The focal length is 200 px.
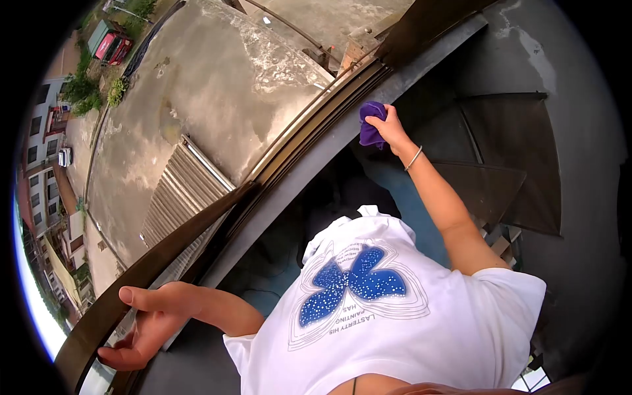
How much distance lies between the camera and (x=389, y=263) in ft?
0.820

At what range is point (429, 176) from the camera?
35.7 cm

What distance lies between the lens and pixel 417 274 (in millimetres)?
217

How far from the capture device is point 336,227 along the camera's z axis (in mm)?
447

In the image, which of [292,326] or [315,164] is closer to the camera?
[292,326]

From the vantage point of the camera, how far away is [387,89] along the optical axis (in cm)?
53.4

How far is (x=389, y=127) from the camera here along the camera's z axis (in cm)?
39.6

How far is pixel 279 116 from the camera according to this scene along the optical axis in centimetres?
418.0

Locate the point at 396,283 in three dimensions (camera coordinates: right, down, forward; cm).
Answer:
(8.4, 8.6, 21.4)

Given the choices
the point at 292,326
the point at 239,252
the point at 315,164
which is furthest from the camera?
the point at 239,252

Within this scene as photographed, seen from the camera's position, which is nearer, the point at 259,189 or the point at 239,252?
the point at 259,189

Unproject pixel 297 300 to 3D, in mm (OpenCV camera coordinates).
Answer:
(-40, 132, 273)

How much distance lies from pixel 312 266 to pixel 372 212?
0.206 m

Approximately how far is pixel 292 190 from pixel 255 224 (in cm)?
17.2

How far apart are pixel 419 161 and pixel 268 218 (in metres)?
0.491

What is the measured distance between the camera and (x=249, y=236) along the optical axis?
673mm

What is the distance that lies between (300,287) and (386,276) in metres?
0.137

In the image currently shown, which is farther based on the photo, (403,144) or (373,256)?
(403,144)

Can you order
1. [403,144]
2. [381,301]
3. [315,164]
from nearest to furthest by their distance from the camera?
[381,301] → [403,144] → [315,164]

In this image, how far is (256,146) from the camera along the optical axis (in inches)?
170.26

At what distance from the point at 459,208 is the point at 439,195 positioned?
1.84 inches

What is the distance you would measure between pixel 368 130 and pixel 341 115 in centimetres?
15.1

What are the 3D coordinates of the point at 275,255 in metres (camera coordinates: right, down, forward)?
(-0.341, 0.322, 1.376)
